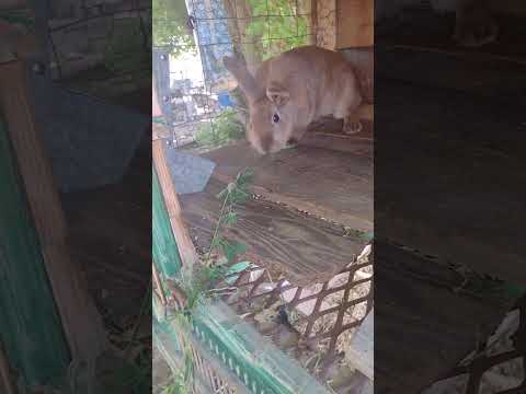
Please give distance of the long green stem seen at <217, 226> from the wooden plank seen at <275, 235>. Answer in a sentence.
=> In the real scene, the long green stem seen at <217, 226> and the wooden plank seen at <275, 235> are separated by 0.13 meters, point to point.
how wide would u say the wooden plank seen at <275, 235> is
Answer in a sentence.
=> The real width of the wooden plank seen at <275, 235> is roughly 0.12 meters.
Along the viewing direction, how far away is the long green stem seen at <217, 226>? Answer in a sentence.
=> From the lens, the long green stem seen at <217, 226> is about 1.64 meters away.
Need depth of the wooden plank seen at <275, 235> from the camera. Answer in a sentence.
=> The photo places the wooden plank seen at <275, 235> at a depth of 1.59 meters.
